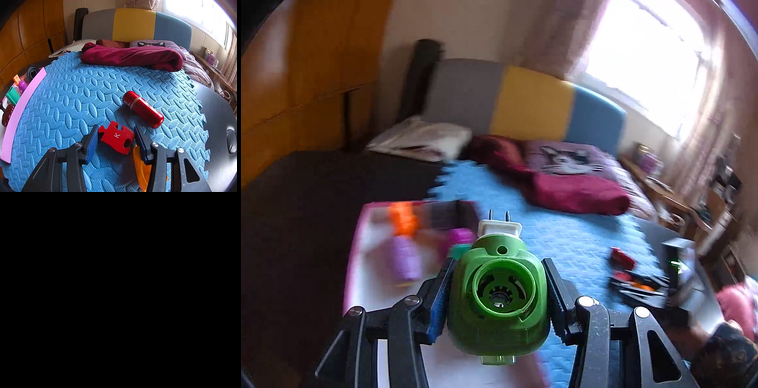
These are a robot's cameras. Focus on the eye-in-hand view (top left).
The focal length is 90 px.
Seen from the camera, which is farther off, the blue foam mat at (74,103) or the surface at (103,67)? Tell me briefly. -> The surface at (103,67) is deeper.
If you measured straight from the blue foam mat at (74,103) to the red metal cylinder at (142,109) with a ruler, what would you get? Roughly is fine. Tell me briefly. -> approx 12 centimetres
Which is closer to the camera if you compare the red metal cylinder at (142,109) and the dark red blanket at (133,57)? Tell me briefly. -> Should be the red metal cylinder.
